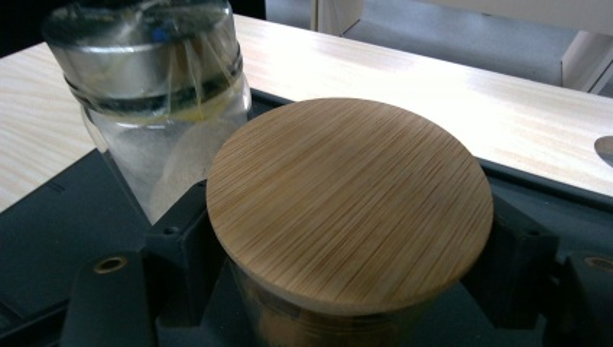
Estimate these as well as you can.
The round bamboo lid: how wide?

around 2.6 in

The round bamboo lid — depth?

around 2.8 in

